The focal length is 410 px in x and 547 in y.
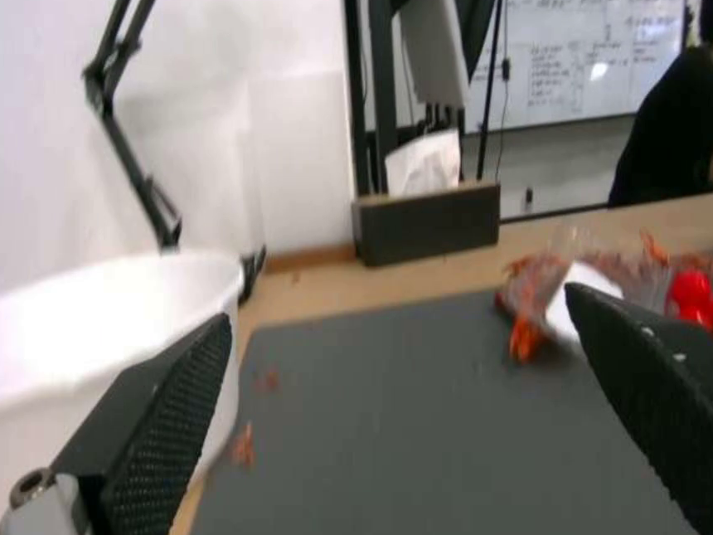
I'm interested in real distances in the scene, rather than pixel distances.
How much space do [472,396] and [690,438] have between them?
0.250 metres

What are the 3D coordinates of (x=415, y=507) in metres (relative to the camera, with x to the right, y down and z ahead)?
(0.034, 0.105, 0.232)

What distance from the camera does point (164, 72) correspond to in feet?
2.074

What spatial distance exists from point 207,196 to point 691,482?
2.247 feet

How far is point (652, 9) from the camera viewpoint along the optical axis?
8.026 feet

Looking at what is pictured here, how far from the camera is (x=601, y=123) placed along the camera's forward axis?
105.49 inches

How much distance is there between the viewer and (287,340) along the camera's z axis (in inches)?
17.42

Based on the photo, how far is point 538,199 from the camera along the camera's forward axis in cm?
283.4

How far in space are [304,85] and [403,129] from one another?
2019 millimetres

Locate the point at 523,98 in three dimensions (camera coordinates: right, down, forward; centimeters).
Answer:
(102.6, -77.9, 247.3)

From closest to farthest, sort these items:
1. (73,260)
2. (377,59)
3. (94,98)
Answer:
(94,98), (73,260), (377,59)

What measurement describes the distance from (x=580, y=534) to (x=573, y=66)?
276.6 centimetres

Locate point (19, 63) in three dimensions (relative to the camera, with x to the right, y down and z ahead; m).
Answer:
(-0.505, -0.229, 0.608)

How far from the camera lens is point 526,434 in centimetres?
27.3

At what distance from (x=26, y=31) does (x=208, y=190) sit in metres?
0.303

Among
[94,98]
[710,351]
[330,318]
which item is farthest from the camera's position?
[94,98]

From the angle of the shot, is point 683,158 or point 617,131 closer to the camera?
point 683,158

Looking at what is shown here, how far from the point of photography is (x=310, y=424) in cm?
31.0

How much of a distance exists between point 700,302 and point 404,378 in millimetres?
254

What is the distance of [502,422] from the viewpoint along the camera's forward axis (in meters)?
0.286

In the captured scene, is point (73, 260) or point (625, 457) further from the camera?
point (73, 260)

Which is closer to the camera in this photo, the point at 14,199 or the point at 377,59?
the point at 14,199

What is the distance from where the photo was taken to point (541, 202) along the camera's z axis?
2.844 meters
